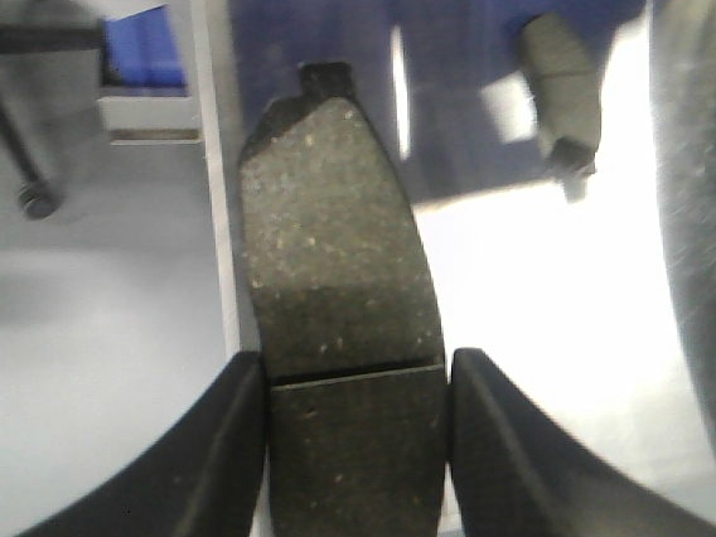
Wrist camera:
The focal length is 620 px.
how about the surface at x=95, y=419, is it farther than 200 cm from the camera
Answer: no
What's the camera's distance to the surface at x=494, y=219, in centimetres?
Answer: 33.2 cm
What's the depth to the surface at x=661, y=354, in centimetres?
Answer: 31.0 cm
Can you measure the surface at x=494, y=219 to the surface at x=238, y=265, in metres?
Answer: 0.136 m
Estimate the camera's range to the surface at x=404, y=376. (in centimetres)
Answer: 11.7 cm
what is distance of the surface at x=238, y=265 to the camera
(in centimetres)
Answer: 29.9 cm
